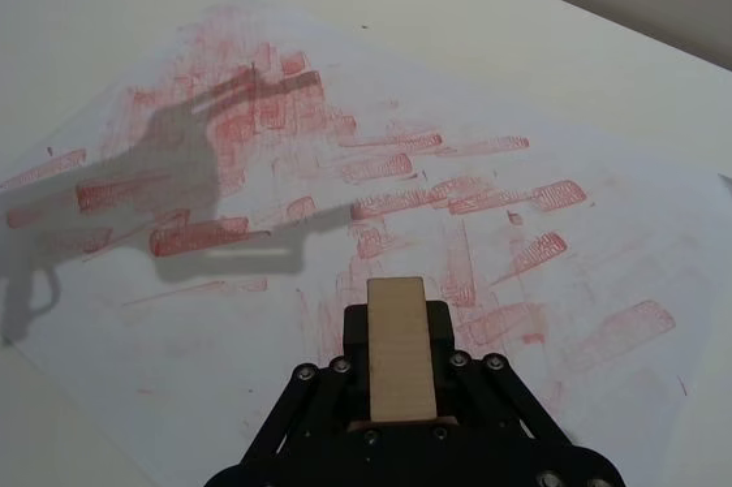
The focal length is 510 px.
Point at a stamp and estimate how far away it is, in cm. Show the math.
Location: (397, 361)
Opposite edges: (368, 351), (430, 348)
Apparent span = √((430 - 368)² + (351 - 348)²) = 62 px
True span ≈ 1.7 cm
Depth = focal length · true span / apparent span = 510 · 1.7 / 62 = 14.0 cm
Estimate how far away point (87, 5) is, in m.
0.316
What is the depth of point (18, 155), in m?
0.248
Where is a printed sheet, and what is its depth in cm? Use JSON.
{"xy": [423, 163], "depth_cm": 23.0}
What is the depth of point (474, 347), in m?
0.181
